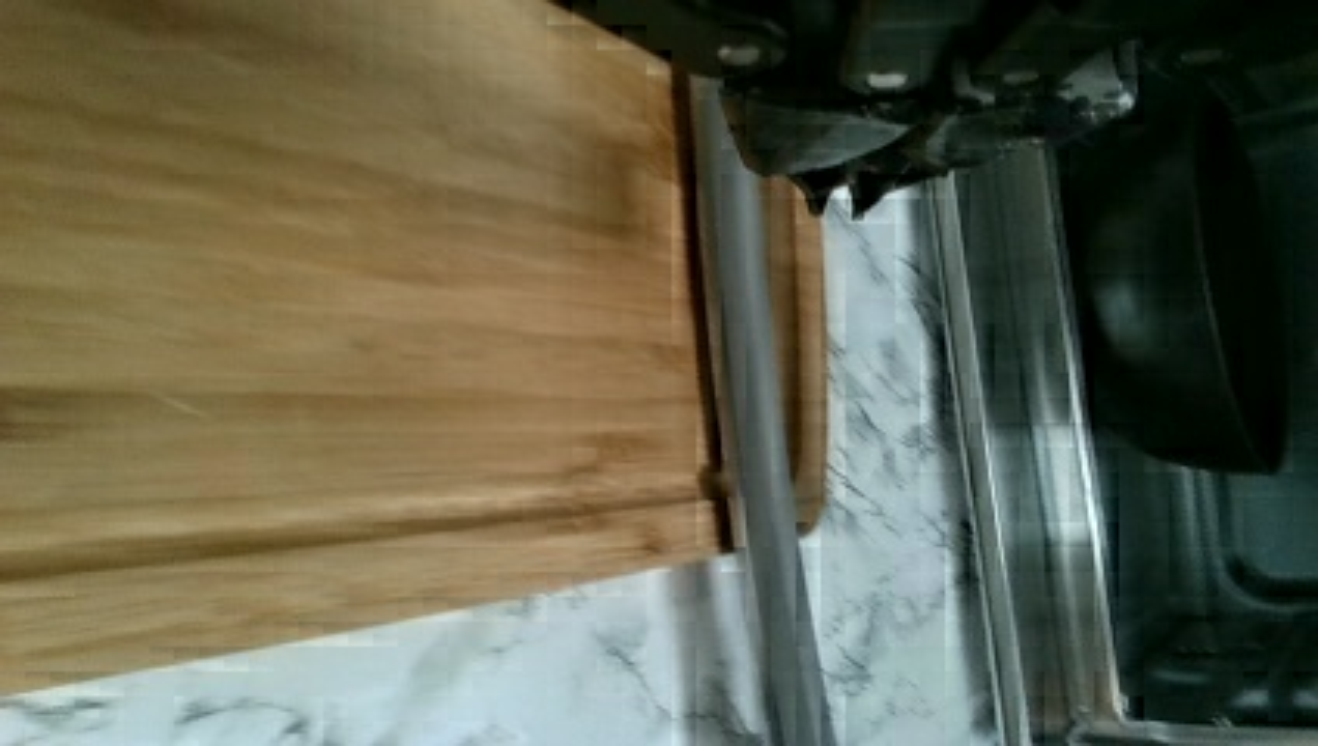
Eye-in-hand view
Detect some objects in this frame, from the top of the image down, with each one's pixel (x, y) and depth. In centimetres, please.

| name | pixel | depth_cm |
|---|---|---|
| black frying pan | [1173, 256] | 35.5 |
| wooden cutting board | [331, 315] | 17.1 |
| stainless steel sink | [1133, 598] | 44.7 |

